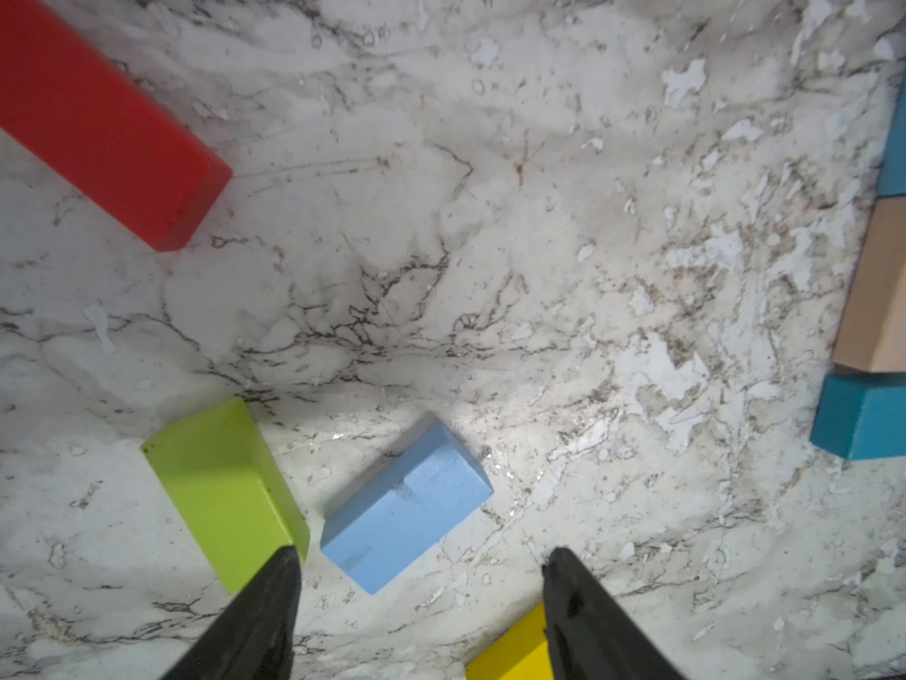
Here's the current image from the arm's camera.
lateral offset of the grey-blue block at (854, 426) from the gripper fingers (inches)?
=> 6.8 in to the right to line up with the grey-blue block at (854, 426).
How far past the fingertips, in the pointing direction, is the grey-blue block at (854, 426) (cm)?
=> About 5.9 cm along the axis.
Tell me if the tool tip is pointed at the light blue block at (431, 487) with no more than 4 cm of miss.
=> Yep.
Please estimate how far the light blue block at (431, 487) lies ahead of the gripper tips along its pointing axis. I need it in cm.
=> Still 3.8 cm.
